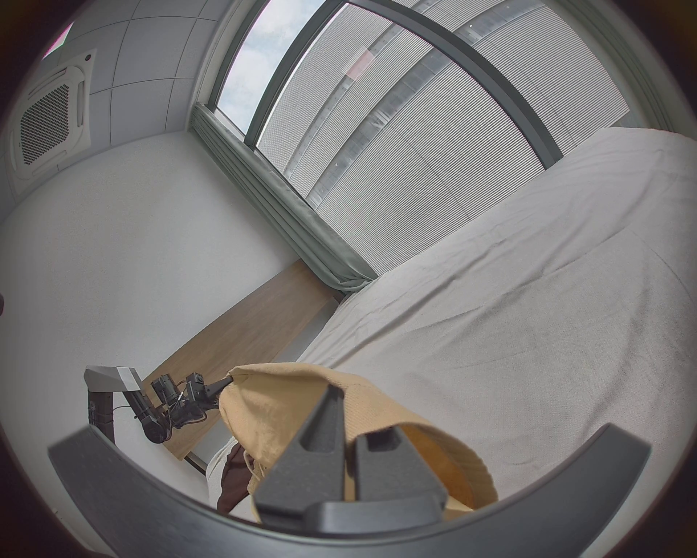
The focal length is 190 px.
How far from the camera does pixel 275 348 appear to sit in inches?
40.28

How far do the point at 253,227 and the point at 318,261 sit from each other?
61.0cm

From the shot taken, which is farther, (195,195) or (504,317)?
(195,195)

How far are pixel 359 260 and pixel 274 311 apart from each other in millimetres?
681

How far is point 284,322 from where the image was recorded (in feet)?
3.730

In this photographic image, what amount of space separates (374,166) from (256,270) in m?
1.028

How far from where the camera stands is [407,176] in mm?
973

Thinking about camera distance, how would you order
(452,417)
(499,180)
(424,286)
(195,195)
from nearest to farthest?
1. (452,417)
2. (424,286)
3. (499,180)
4. (195,195)

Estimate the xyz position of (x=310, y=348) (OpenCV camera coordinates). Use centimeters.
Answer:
(-20.8, 37.7, 98.5)

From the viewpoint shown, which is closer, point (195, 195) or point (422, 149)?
point (422, 149)

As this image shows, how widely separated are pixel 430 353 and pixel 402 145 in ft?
3.482

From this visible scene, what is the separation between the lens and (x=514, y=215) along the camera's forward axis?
505 mm

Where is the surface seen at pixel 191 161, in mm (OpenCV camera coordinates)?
(-1476, -1106, 1248)

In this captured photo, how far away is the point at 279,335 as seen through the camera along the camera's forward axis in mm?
1079

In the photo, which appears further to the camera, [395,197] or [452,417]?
[395,197]

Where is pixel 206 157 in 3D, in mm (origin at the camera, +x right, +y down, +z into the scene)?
(-1404, -1197, 1364)

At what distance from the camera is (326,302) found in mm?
1387

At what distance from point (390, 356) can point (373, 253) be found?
942mm

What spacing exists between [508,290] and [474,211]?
78.8 centimetres

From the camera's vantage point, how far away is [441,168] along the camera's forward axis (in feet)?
2.851

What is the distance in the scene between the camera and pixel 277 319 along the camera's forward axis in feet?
3.672

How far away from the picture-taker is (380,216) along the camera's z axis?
3.816ft

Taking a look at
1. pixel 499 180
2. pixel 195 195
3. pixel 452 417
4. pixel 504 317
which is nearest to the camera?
pixel 452 417
